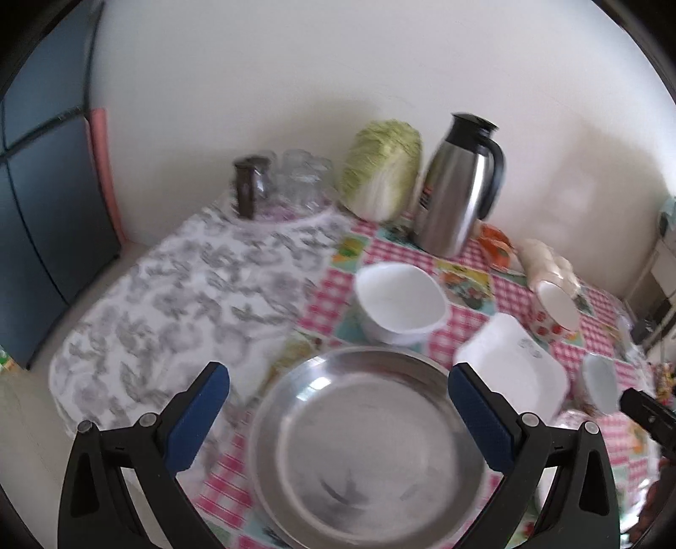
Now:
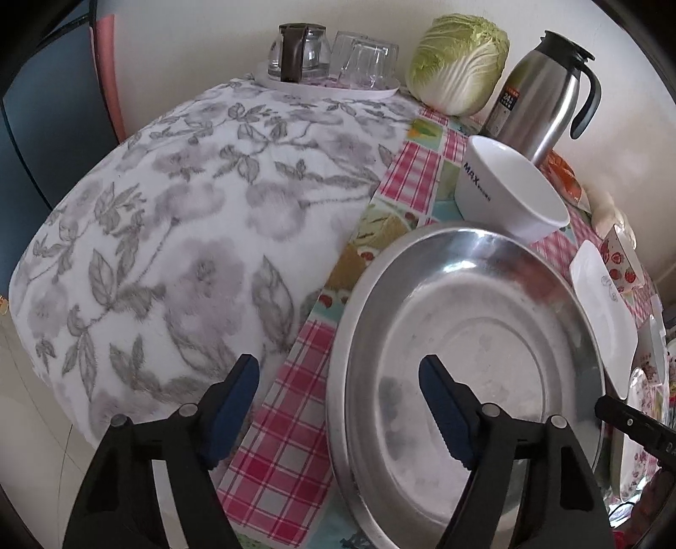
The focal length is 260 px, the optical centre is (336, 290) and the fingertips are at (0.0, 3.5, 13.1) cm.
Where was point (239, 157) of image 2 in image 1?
[208, 302]
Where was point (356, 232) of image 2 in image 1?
[277, 357]
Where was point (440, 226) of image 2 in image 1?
[328, 349]
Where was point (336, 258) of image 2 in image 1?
[264, 375]
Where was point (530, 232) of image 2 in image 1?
[403, 341]
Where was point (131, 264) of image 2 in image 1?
[149, 376]
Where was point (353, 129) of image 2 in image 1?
[288, 266]
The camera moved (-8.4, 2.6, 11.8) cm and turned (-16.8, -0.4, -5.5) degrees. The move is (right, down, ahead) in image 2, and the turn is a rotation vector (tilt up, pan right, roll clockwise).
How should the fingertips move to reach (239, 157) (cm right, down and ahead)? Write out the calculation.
Match in image 1: (208, 302)
Lens distortion: too large to triangulate
Estimated depth ≈ 20.7 cm
Right of the camera ≈ -9.1 cm
Down from the camera ≈ -12.4 cm
From the fingertips = (right, down, depth) - fingertips = (-9.1, -12.4, 20.7) - (0.0, 3.5, 13.1) = (-9.1, -15.9, 7.6) cm
Between the fingers? no
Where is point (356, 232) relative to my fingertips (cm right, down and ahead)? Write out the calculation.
Match in image 1: (277, 357)
Lens distortion: small
Corrected for the turn = (277, 357) rotated by (16.8, 0.4, 5.5) degrees = (278, 274)
Shift in x = 278 - 356 = -78 px
Pixels from centre = 278 - 336 = -58 px
Depth = (focal length × move right - pixels from centre × move ahead) / shift = (260 × (-8.4) - (-58) × 11.8) / (-78) = (-2184 - (-684.4)) / (-78) = -1499.6 / (-78) = 19.2 cm
Right of the camera = (x - centre x) × depth / focal length = (356 - 336) × 19.2 / 260 = 1.5 cm
Down from the camera = (y - centre y) × depth / focal length = (232 - 290) × 19.2 / 260 = -4.3 cm
From the fingertips = (right, down, depth) - fingertips = (1.5, -4.3, 19.2) - (0.0, 3.5, 13.1) = (1.5, -7.8, 6.1) cm
Between the fingers? no
